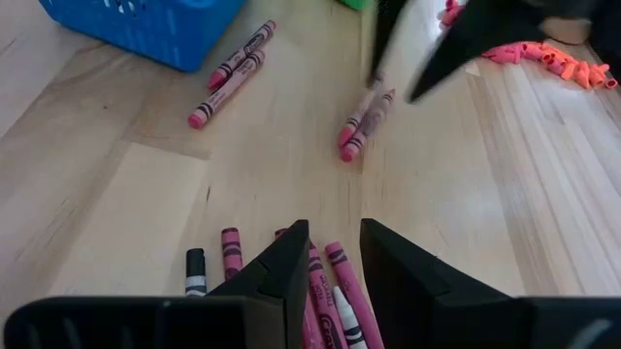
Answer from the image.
Could you tell me the side and height adjustment to line the gripper up with the pink crayon near x=210, y=106? Roughly is fine. 3 inches to the left, then 1 inch up
How far sideways, vertically and forward or back is the blue basket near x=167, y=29 from the tool tip? Roughly is fine. 4 inches to the left, then 3 inches up, then 4 inches forward
Estimate how far from the lens the pink crayon near x=210, y=106 is. Roughly is fine. 7 inches
